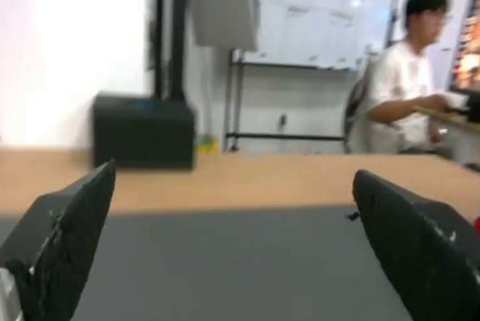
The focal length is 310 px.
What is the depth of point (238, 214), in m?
0.49
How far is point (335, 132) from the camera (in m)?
3.42
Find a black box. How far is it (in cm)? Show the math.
Pixel: (146, 132)
Endpoints: (92, 129), (194, 135)
Apparent size = √((194 − 92)² + (135 − 129)²) = 102 px
Physical size ≈ 19.4 cm
Depth = focal length × physical size ÷ apparent size = 310 × 19.4 ÷ 102 = 59.0 cm
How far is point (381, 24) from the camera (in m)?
3.03
